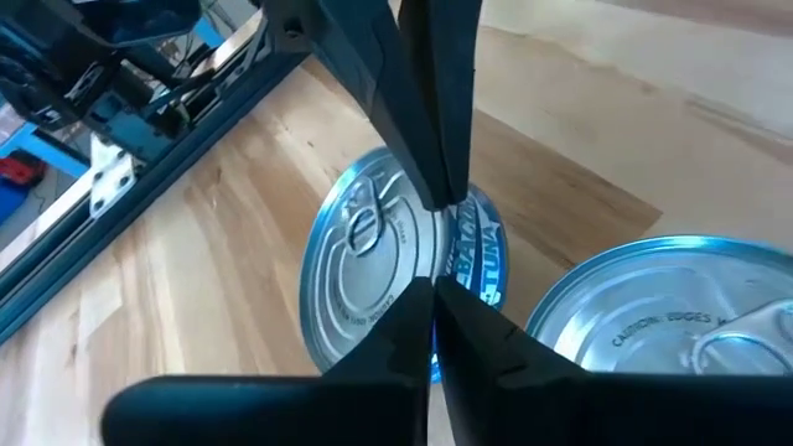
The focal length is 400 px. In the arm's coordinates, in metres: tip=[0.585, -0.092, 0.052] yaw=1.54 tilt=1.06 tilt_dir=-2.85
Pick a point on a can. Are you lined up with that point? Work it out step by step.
Can: at (673, 305)
Going straight down, the gripper lands at: (502, 355)
Error right in the image ≈ 0.055 m
Error up in the image ≈ -0.004 m
Image right, in the arm's axes = (cos(yaw), sin(yaw)) = (cos(1.54), sin(1.54)) = (0.031, 1.000)
Image up, in the arm's axes = (-sin(yaw), cos(yaw)) = (-1.000, 0.031)
Move = error right × image right + error up × image up = 0.055 × (0.031, 1.000) + (-0.004) × (-1.000, 0.031) = (0.006, 0.055) m
New position = tip + move = (0.585, -0.092) + (0.006, 0.055) = (0.591, -0.037) m
Length of the move = √(0.006² + 0.055²) = 0.055 m
Lined up (within 0.02 m)? 0.055 ≥ 0.02, so no
